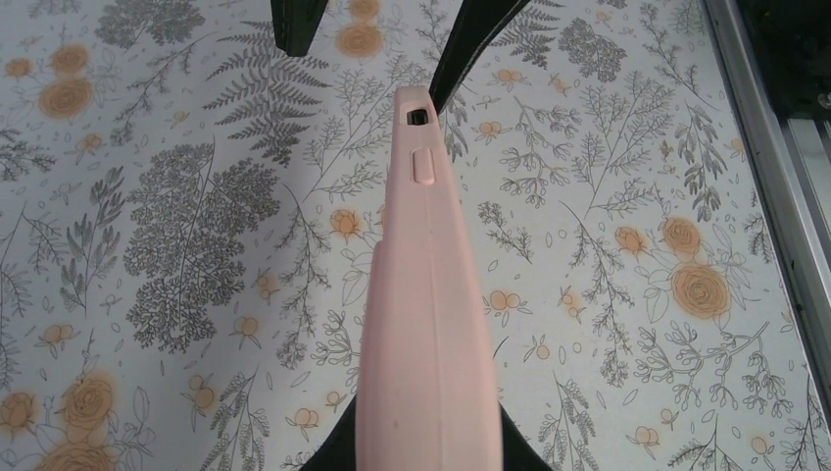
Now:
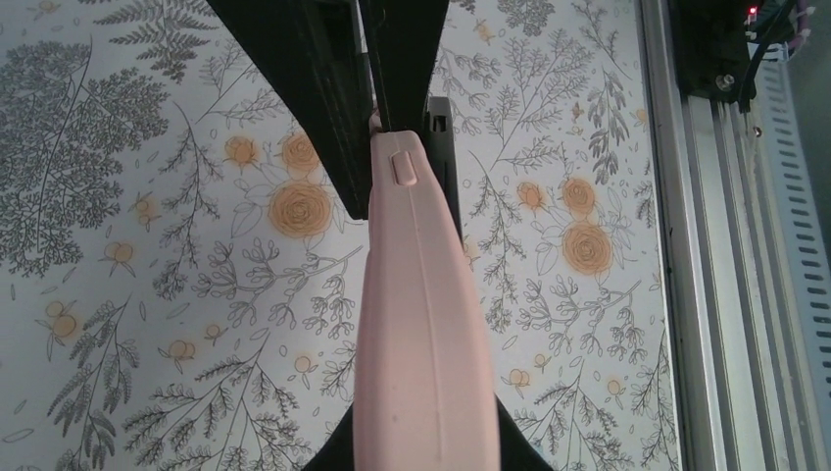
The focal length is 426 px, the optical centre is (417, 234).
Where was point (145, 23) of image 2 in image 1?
[255, 118]
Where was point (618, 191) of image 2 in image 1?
[725, 227]
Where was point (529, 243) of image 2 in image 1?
[636, 290]
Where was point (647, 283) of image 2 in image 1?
[776, 324]
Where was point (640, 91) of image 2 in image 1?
[731, 121]
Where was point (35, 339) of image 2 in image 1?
[181, 411]
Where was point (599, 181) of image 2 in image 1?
[701, 218]
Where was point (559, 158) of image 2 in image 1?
[654, 199]
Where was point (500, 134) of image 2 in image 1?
[589, 182]
